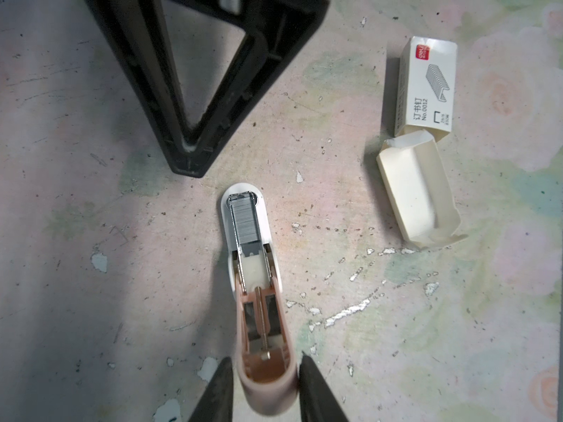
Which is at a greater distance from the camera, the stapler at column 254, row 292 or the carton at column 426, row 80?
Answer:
the carton
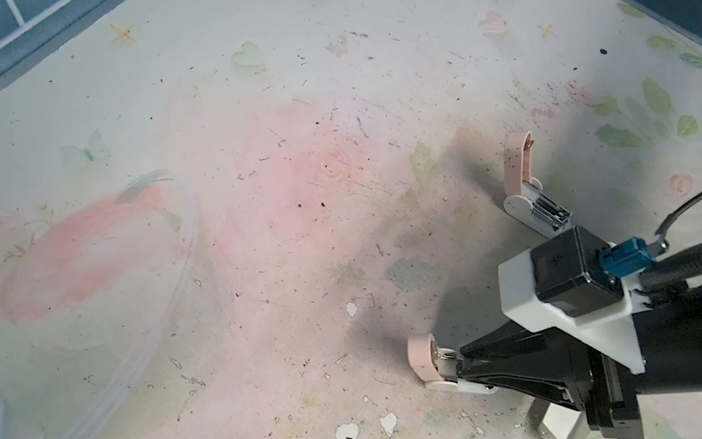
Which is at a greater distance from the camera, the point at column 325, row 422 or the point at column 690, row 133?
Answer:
the point at column 690, row 133
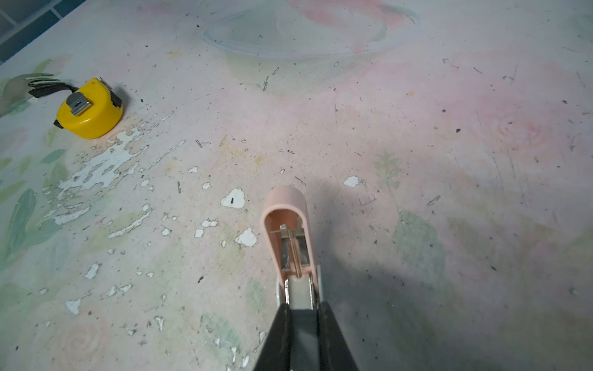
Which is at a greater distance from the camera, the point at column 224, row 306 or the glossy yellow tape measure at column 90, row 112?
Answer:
the glossy yellow tape measure at column 90, row 112
